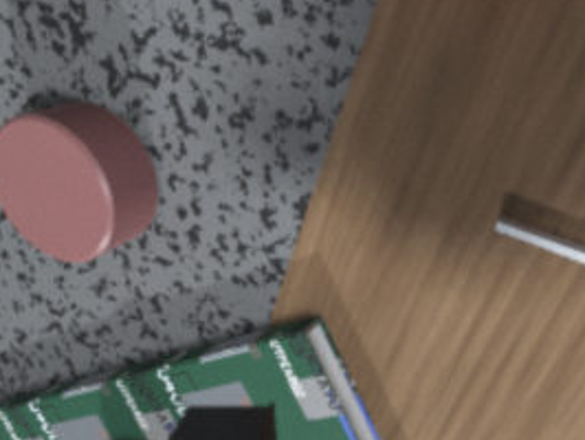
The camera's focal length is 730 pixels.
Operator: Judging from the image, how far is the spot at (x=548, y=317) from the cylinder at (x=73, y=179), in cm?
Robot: 16.5cm.
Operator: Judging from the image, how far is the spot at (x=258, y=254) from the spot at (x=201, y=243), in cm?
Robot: 2.5cm.
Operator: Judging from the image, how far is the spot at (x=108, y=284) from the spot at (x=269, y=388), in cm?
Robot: 8.6cm.
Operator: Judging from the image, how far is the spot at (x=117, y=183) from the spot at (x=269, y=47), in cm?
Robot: 7.1cm.
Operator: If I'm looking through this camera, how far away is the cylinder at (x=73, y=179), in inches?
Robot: 10.5in.
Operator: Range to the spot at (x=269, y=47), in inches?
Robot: 9.4in.
